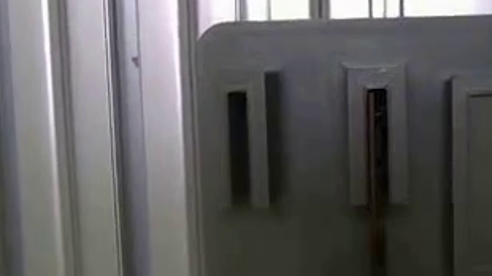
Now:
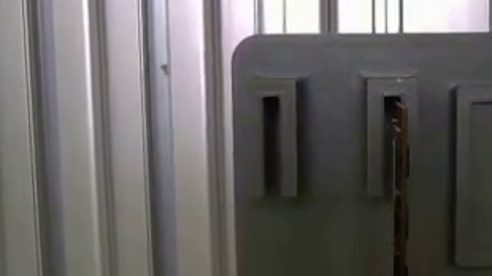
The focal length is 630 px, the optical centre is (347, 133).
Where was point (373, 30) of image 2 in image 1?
[368, 16]
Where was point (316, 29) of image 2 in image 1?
[304, 15]
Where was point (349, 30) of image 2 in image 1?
[341, 16]
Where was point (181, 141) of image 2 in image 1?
[154, 141]
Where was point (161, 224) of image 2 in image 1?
[133, 233]
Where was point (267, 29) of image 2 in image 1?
[248, 16]
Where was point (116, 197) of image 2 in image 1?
[83, 203]
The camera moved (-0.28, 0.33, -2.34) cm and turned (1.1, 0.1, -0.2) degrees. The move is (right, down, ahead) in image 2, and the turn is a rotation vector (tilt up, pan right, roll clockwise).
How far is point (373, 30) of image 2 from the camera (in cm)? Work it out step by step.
Same point in image 1: (368, 16)
Lens distortion: small
Without the rotation = (368, 16) rotated by (-1.1, -0.1, 0.2) degrees = (367, 29)
Shift in x = 367 - 373 = -6 px, too small to triangulate
Estimated depth ≈ 21.2 cm
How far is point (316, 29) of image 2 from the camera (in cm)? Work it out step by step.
Same point in image 1: (304, 15)
Lens distortion: small
Without the rotation = (304, 15) rotated by (-1.1, -0.1, 0.2) degrees = (303, 27)
Shift in x = 303 - 316 = -13 px
Pixels from centre = 303 - 347 = -44 px
Depth = (focal length · move right - pixels from centre · move ahead) / shift = (630 · (-0.28) - (-44) · (-2.34)) / (-13) = (-176.4 - 102.96) / (-13) = -279.36 / (-13) = 21.5 cm
